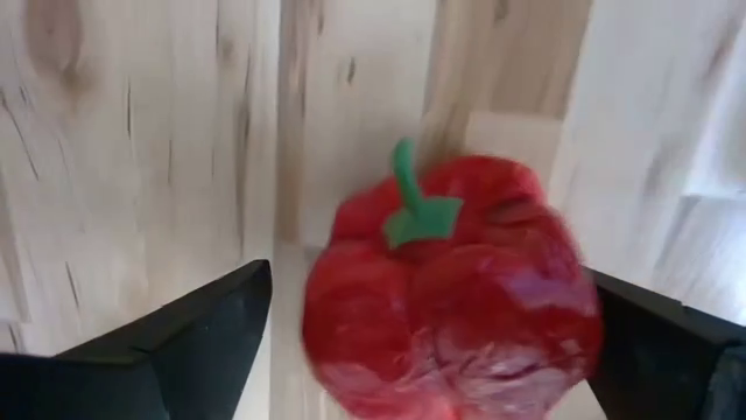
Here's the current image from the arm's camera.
I want to know the distance between the gripper fingertips and the red toy pepper.
4 centimeters
